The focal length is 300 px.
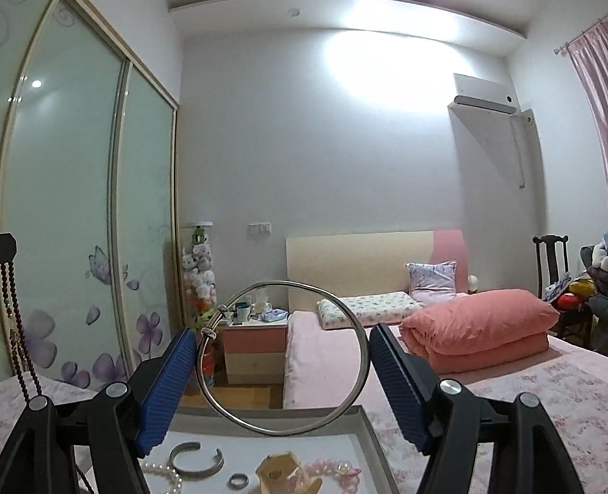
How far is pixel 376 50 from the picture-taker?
7.439 ft

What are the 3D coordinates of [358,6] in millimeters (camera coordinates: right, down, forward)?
(528, -2112, 1943)

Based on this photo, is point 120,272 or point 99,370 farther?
point 120,272

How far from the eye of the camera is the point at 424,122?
89.29 inches

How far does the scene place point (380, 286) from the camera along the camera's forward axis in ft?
7.072

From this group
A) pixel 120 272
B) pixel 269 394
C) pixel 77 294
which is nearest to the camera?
pixel 77 294

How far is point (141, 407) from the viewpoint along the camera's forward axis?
0.068m

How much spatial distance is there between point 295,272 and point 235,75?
177.4 cm

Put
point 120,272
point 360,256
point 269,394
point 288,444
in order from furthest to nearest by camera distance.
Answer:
1. point 360,256
2. point 269,394
3. point 120,272
4. point 288,444

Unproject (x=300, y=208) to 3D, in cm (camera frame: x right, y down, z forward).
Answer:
(-2.6, -28.8, 223.5)

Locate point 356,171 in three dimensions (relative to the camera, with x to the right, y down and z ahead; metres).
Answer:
(0.418, -0.585, 2.247)

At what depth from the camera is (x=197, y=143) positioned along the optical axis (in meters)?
2.223

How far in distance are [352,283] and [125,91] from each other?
201.6cm

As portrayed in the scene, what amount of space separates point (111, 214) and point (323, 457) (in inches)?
61.07

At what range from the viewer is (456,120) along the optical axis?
228.1 cm

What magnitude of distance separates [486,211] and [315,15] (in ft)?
7.621

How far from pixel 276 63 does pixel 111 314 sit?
91.85 inches

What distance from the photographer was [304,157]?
224.0 centimetres

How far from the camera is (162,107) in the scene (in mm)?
1929

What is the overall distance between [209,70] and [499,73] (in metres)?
3.025

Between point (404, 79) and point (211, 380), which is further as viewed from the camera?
point (404, 79)

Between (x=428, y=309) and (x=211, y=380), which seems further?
(x=211, y=380)

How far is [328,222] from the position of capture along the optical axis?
2237mm
